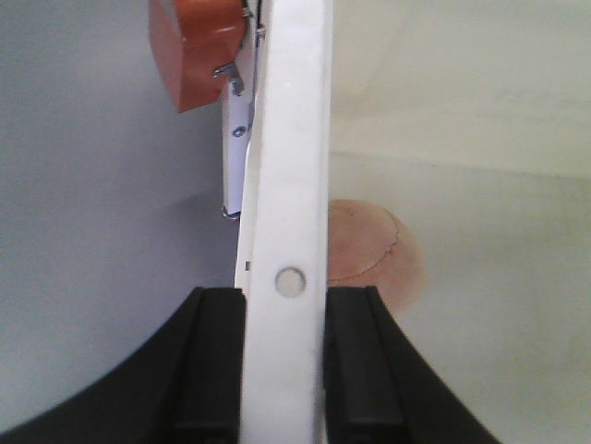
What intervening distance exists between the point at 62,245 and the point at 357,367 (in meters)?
1.196

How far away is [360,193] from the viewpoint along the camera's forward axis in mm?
363

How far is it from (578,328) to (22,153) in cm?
128.8

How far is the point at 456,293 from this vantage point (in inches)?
13.35

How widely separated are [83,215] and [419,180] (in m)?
1.022

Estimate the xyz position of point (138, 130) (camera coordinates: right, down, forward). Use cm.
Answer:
(-40.1, -19.5, 126.1)

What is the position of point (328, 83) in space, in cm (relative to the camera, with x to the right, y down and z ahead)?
(1.2, -3.3, 12.9)

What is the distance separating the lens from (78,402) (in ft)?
0.231

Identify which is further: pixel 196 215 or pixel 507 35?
pixel 196 215

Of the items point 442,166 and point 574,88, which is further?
point 442,166

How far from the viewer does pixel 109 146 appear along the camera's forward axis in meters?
1.247

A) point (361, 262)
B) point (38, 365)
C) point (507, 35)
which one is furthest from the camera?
point (38, 365)

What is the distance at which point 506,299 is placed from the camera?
0.343 metres

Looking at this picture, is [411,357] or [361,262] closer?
[411,357]

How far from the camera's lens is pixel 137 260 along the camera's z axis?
3.744 ft

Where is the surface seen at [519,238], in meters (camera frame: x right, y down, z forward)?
(0.185, 0.028, 0.362)

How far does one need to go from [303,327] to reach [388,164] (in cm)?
28.6

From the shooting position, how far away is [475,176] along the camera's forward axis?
37.6 centimetres

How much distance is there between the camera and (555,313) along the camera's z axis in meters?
0.344

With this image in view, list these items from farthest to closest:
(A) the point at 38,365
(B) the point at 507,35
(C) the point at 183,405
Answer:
(A) the point at 38,365
(B) the point at 507,35
(C) the point at 183,405

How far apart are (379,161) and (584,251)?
0.177m

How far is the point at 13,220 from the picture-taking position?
1164 millimetres

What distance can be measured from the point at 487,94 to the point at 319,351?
0.248 metres
